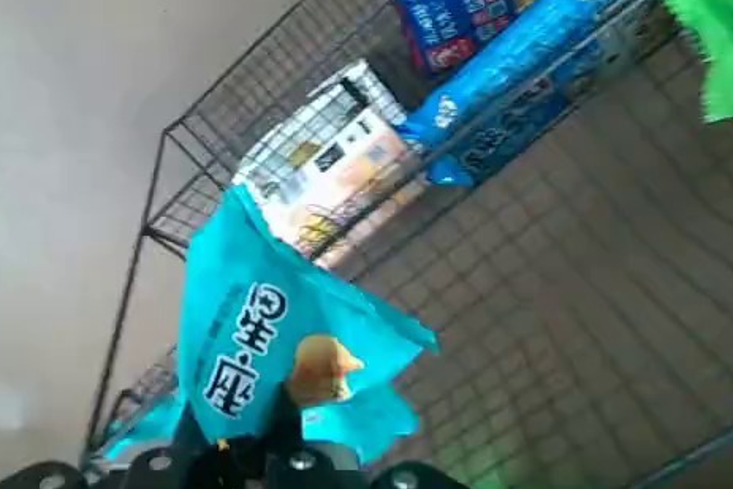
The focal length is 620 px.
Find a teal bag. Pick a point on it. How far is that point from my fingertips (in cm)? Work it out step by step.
Where the fingertips would meet: at (248, 408), depth ≈ 15.6 cm
Teal bag: at (260, 310), depth ≈ 12.8 cm
Ahead = object depth − fingertip depth = 12.8 − 15.6 = -2.8 cm
Right of the fingertips ≈ 0.4 cm
Down from the fingertips ≈ -3.0 cm
Distance = √(ahead² + right² + down²) = √((-2.8)² + 0.4² + (-3.0)²) = 4.1 cm
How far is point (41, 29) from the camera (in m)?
0.592
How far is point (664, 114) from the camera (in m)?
0.548
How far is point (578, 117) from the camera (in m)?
0.561
